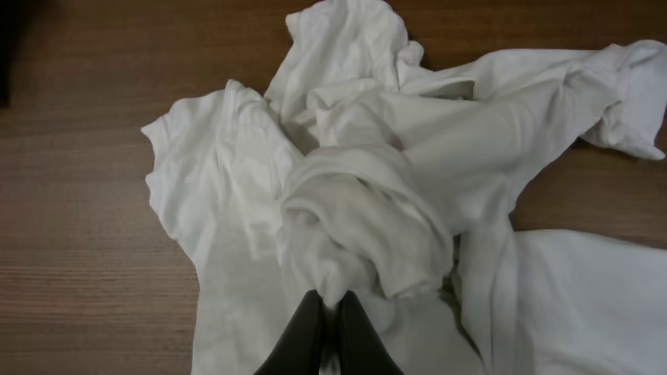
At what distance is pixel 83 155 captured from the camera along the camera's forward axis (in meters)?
0.26

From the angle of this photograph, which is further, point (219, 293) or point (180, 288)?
point (180, 288)

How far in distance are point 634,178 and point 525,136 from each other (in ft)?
0.42

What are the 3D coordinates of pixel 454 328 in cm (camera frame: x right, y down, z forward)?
(6.7, 7.9, 18.9)

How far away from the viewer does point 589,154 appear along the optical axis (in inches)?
9.41

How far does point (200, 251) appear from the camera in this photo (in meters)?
0.23

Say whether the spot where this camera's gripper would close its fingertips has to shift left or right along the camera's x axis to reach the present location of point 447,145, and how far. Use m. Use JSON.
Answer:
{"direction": "right", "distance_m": 0.057}

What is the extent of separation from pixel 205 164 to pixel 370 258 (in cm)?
15.3

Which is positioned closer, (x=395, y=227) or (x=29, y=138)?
(x=395, y=227)

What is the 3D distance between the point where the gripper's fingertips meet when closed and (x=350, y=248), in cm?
3.8

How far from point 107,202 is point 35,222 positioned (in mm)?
57

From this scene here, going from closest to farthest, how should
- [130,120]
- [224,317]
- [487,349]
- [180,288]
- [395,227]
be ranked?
[395,227], [487,349], [224,317], [180,288], [130,120]

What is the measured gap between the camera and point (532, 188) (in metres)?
0.24

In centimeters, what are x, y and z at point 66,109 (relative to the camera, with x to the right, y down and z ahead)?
(-21.9, -6.4, 27.3)

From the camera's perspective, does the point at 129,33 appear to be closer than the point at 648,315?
No

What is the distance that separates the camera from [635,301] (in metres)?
0.20

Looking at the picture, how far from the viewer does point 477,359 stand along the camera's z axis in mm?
188

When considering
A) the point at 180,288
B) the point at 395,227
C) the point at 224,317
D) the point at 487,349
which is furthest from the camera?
the point at 180,288

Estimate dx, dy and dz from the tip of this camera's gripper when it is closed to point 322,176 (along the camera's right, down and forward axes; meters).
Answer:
(-0.004, -0.038, 0.042)

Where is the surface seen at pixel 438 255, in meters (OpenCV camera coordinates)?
(0.043, 0.028, 0.142)

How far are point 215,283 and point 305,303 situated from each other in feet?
0.51

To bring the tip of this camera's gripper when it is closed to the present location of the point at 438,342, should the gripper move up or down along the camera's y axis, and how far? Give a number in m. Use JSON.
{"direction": "down", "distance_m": 0.050}

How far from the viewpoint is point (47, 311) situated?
0.24 metres

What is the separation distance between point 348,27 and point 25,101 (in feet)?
0.89

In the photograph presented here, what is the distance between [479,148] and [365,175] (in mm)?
70

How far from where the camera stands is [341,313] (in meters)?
0.08

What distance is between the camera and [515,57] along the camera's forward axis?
22.5 cm
